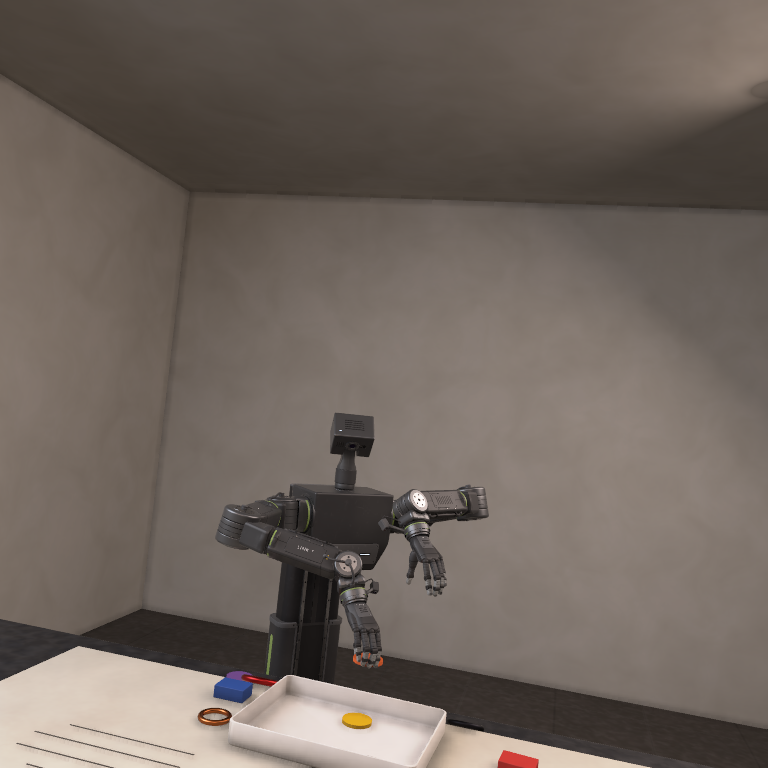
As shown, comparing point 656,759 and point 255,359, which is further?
point 255,359

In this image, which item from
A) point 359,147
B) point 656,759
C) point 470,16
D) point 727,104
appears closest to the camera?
point 656,759

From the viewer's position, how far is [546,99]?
10.282 ft

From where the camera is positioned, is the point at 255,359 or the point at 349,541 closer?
the point at 349,541

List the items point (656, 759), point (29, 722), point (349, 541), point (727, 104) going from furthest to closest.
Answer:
point (727, 104), point (349, 541), point (656, 759), point (29, 722)

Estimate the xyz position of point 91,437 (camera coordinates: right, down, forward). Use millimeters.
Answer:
(-1759, 322, 4404)

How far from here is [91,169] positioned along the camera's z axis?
4.174 m

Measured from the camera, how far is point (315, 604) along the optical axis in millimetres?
2315

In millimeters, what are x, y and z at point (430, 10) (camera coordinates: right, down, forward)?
(161, -1293, 2536)

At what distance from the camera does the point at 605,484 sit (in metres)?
4.418

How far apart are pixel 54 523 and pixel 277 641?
2434mm

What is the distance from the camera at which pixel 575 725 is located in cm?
390.3

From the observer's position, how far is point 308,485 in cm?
223.8

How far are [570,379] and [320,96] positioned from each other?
2248 millimetres

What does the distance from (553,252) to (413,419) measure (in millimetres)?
1371

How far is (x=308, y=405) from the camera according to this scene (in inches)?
193.23

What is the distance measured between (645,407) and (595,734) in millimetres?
1839

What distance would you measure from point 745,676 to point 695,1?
3587 mm

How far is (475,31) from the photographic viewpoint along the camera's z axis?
2643 millimetres

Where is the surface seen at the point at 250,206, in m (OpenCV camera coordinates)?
(-0.929, -1.235, 5.096)

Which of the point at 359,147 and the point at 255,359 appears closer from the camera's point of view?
the point at 359,147

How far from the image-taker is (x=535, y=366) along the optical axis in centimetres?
455.9

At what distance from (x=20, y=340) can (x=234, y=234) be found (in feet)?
5.840
